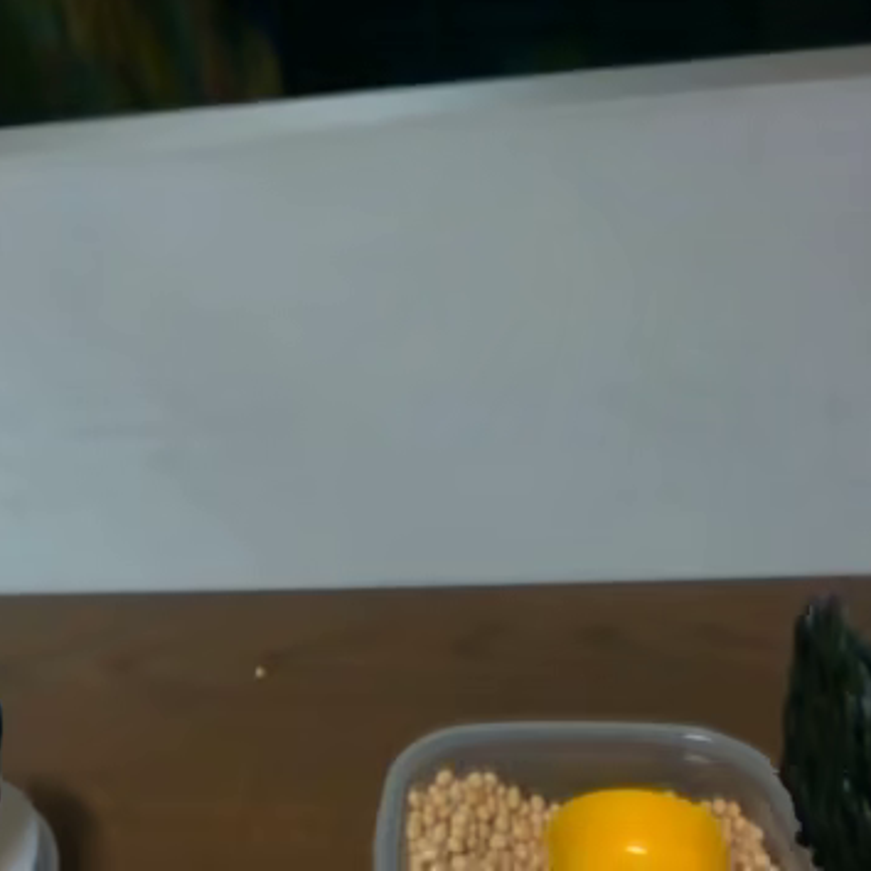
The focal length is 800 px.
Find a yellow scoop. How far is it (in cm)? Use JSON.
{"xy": [626, 830], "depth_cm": 31.0}
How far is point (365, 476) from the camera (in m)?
0.623
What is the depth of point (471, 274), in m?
0.575
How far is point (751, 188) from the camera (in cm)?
54.3
